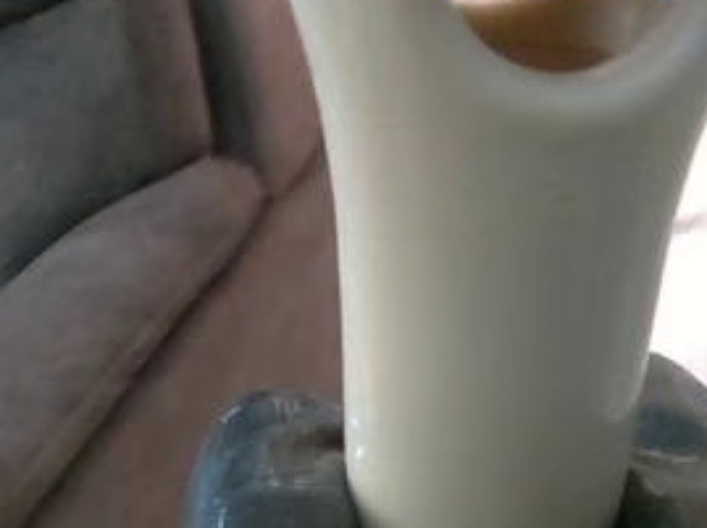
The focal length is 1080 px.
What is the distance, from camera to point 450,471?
0.069 m

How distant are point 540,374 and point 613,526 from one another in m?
0.016

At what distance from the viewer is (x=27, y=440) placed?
79.7cm

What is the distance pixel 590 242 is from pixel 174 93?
98.3 cm

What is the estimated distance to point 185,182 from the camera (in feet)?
3.289

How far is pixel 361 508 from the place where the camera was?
0.074 m

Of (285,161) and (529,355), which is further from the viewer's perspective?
(285,161)

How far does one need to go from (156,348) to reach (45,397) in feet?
0.333

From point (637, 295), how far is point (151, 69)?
97.0cm

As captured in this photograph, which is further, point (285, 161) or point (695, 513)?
point (285, 161)

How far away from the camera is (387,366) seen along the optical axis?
6.9 centimetres

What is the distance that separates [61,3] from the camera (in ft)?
3.254

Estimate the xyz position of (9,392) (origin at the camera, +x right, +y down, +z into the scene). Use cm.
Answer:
(-26.2, 9.9, 81.6)

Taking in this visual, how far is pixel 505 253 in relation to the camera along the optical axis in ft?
0.203

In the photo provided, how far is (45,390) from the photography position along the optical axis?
82.1 cm

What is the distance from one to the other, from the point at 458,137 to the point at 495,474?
2.2 cm

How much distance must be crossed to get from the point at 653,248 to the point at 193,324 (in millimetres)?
866

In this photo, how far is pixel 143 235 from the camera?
0.933m

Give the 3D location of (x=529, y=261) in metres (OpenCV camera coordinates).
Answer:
(0.010, 0.000, 0.062)

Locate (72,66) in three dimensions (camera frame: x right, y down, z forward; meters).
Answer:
(-0.252, -0.174, 0.989)
